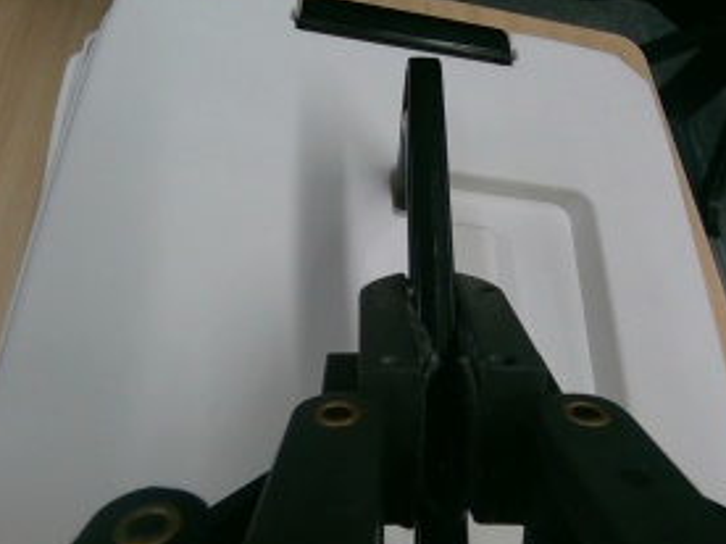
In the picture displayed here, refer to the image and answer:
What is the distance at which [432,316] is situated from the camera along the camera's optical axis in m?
0.095

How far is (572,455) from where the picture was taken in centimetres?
6.4

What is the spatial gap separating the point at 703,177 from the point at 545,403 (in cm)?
159.6

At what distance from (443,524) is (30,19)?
0.404m

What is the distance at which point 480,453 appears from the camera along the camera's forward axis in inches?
3.14

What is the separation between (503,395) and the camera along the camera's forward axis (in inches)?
3.05

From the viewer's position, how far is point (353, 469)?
0.062 meters

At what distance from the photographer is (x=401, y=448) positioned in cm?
8.0

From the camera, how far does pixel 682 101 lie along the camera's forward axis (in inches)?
55.73

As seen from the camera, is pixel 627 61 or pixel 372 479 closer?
pixel 372 479

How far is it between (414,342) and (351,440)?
0.077 feet

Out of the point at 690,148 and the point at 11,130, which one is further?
the point at 690,148

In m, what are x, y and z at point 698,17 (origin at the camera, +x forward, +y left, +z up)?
(1.386, -0.821, 0.625)

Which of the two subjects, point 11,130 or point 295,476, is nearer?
point 295,476

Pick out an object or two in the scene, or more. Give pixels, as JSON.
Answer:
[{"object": "black latch", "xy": [406, 24]}, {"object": "handle", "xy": [427, 172]}]

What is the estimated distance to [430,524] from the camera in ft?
0.278

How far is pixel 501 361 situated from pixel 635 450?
0.069 ft

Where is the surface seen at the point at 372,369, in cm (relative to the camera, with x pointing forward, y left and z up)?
(7.9, -0.1, -1.4)
